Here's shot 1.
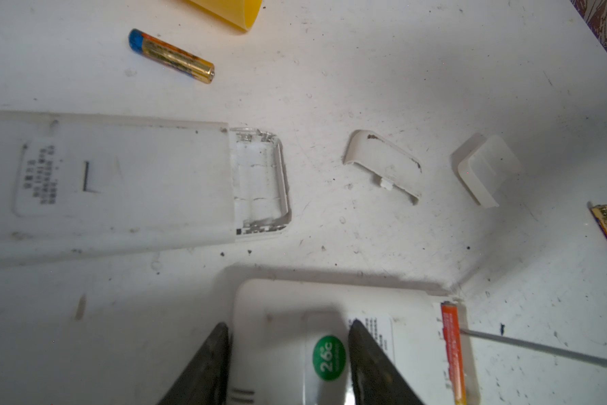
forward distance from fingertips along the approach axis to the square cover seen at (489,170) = 10.0 centimetres.
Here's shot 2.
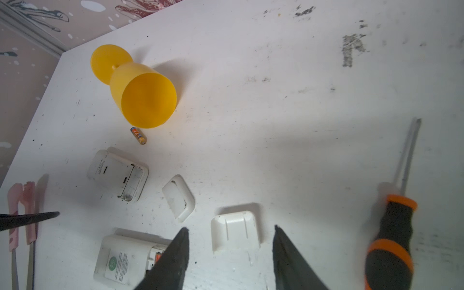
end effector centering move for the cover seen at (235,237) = Right by 0.7 centimetres, down by 8.3 centimetres.
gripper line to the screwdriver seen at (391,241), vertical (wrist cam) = Down by 3.3 centimetres.
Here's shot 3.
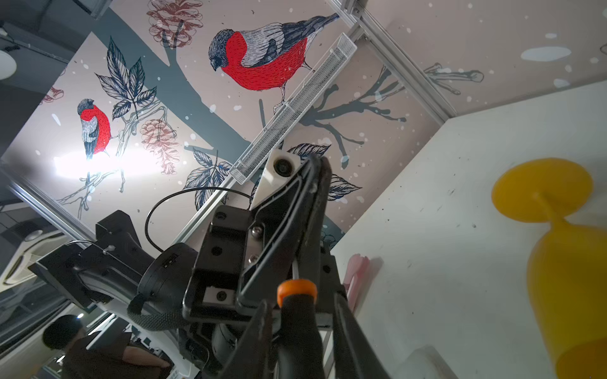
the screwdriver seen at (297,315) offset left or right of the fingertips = Left by 0.1 centimetres.
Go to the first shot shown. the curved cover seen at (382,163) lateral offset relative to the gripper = Right by 6.0 centimetres.
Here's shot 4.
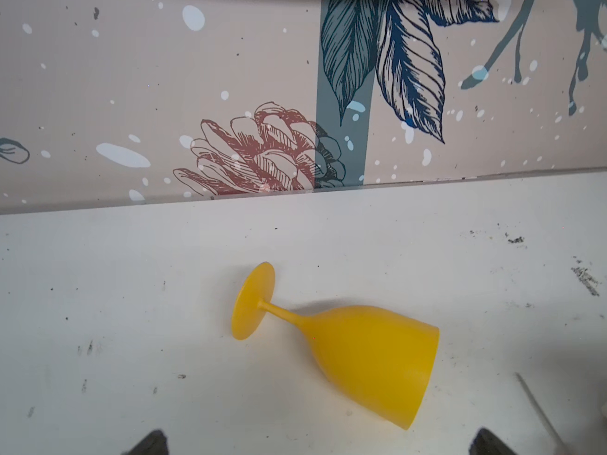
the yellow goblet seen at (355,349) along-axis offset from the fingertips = 13.0 centimetres.
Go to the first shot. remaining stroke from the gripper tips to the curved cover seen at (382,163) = 7.2 centimetres.
